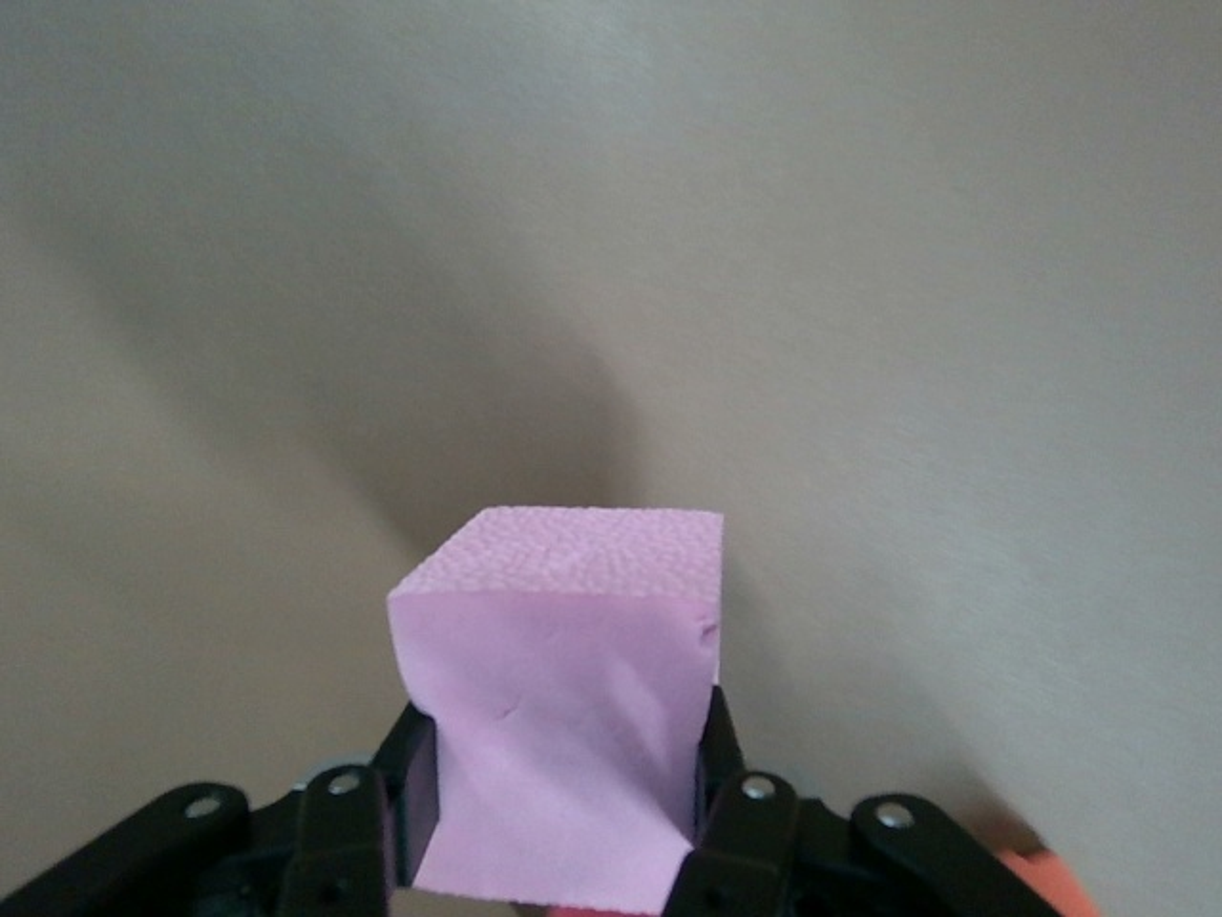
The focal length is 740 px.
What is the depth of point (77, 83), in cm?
22.8
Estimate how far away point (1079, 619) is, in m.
0.234
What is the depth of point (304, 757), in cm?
26.8
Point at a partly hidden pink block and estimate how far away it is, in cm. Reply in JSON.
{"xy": [558, 631], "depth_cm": 12.6}
